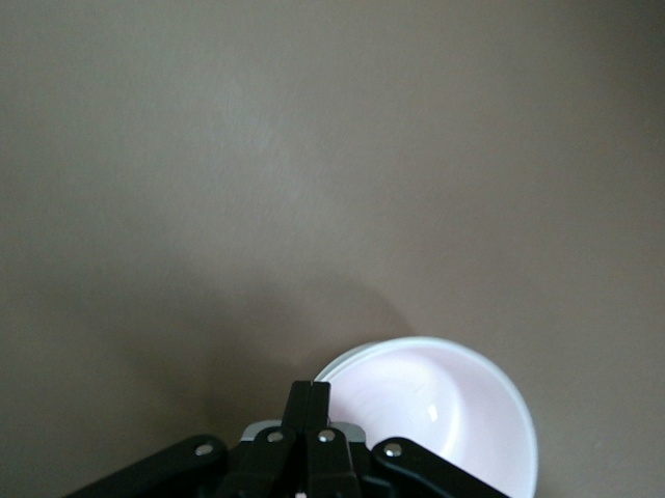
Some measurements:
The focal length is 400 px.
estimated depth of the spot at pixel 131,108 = 200 millimeters
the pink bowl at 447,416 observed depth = 227 millimeters
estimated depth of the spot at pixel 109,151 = 198 millimeters
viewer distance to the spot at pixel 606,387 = 254 millimeters
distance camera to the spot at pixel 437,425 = 227 millimeters
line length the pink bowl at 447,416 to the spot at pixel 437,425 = 8 millimeters
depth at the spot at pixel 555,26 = 243 millimeters
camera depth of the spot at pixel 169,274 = 204 millimeters
